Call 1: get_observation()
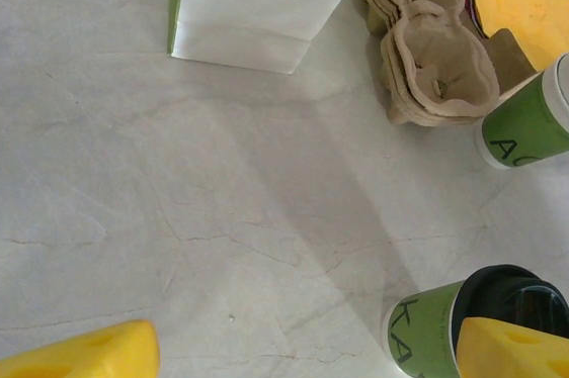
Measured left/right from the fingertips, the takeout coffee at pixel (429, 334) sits 0.081 meters right.
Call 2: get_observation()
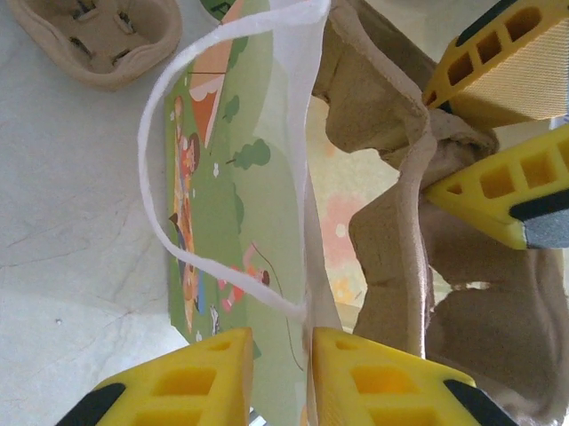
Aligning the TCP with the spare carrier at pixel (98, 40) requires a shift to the left.
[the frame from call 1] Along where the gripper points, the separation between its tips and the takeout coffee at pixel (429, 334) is 0.123 meters.
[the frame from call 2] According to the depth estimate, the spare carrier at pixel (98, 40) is 0.297 meters from the camera.
